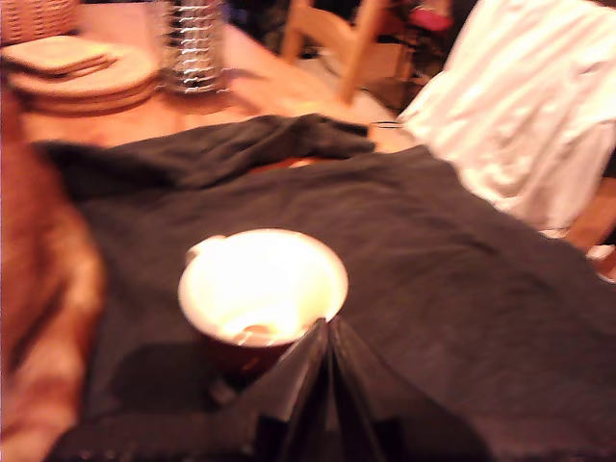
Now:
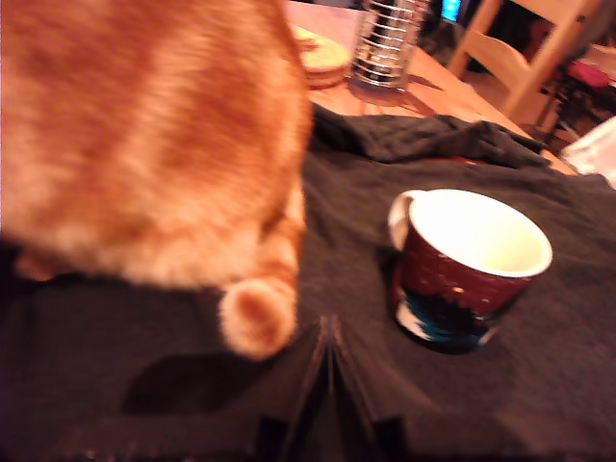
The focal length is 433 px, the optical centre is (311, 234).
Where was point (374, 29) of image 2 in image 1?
[173, 34]
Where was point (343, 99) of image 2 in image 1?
[156, 116]
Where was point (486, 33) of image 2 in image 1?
[312, 4]
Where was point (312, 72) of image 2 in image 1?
[113, 93]
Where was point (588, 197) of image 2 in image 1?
[415, 174]
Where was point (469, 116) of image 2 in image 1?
[297, 107]
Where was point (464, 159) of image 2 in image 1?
[294, 159]
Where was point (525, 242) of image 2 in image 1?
[323, 277]
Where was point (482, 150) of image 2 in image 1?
[308, 147]
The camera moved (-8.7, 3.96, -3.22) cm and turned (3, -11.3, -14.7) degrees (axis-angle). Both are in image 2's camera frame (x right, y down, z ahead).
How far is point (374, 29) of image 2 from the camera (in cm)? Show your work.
Match in image 1: (173, 34)
Lens distortion: small
Without the rotation = (173, 34) rotated by (-3, 11.3, 14.7) degrees = (312, 50)
Parallax in x = 312 - 374 = -62 px
Pixels from centre = 312 - 311 = 1 px
Depth = (focal length · move right - pixels from centre · move ahead) / parallax = (433 · (-8.7) - 1 · (-3.22)) / (-62) = (-3767.1 - (-3.22)) / (-62) = -3763.88 / (-62) = 60.7 cm
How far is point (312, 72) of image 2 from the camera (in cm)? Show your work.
Match in image 1: (113, 93)
Lens distortion: small
Without the rotation = (113, 93) rotated by (-3, 11.3, 14.7) degrees = (246, 93)
Parallax in x = 246 - 312 = -66 px
Pixels from centre = 246 - 311 = -65 px
Depth = (focal length · move right - pixels from centre · move ahead) / parallax = (433 · (-8.7) - (-65) · (-3.22)) / (-66) = (-3767.1 - 209.3) / (-66) = -3976.4 / (-66) = 60.2 cm
